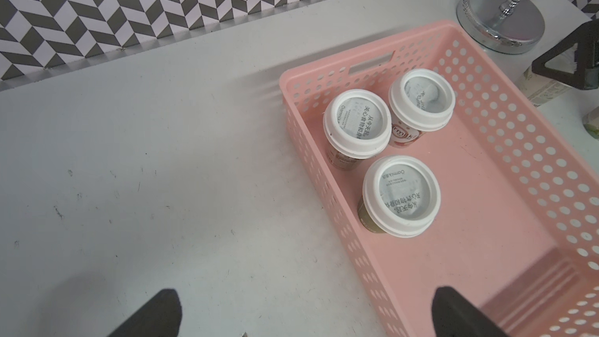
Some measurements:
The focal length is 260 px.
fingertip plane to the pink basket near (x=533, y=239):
6.7 in
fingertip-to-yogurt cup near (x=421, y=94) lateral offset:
right by 6.1 in
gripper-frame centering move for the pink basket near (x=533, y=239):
right by 11.4 in and down by 5.9 in
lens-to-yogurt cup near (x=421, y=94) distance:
12.3 in
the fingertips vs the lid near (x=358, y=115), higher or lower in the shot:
lower
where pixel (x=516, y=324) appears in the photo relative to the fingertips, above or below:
below
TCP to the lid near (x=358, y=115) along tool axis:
8.1 in
